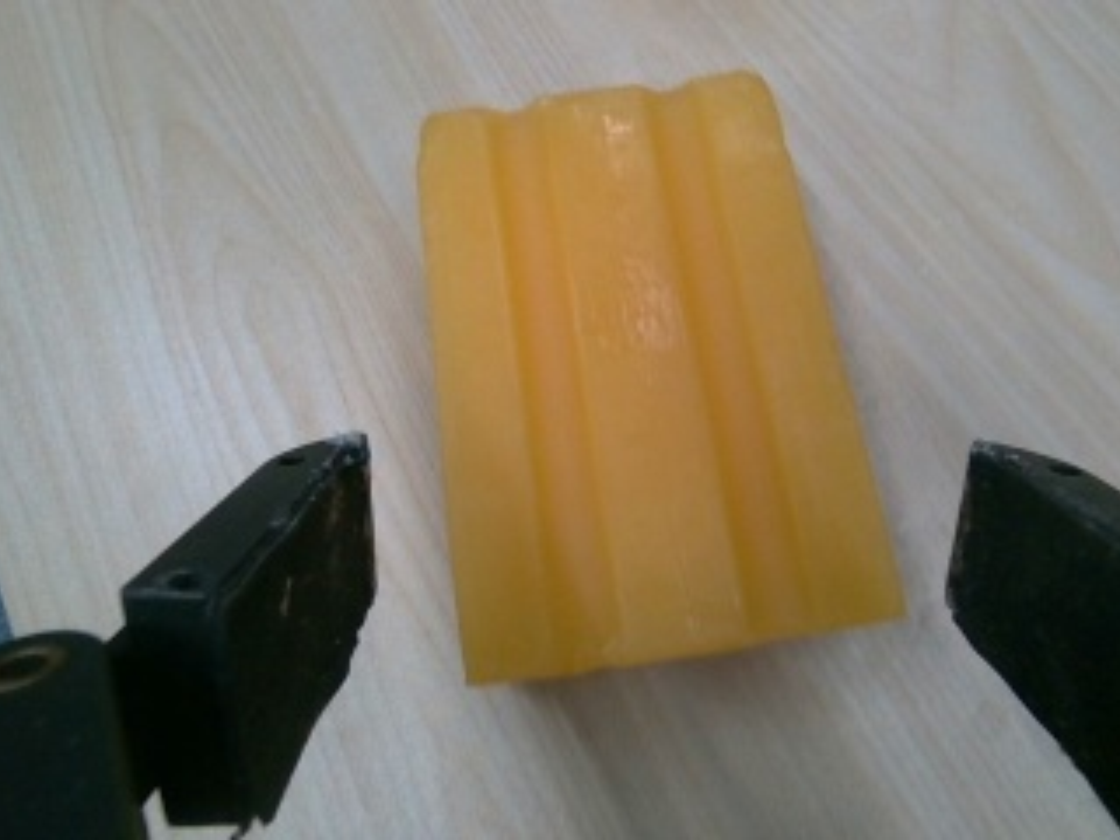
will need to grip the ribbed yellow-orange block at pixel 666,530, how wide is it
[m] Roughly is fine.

Around 0.07 metres across.

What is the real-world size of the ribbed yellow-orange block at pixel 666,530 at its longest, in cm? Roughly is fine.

It comes to about 11 centimetres.

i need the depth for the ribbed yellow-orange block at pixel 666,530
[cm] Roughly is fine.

The camera is 13 centimetres from the ribbed yellow-orange block at pixel 666,530.

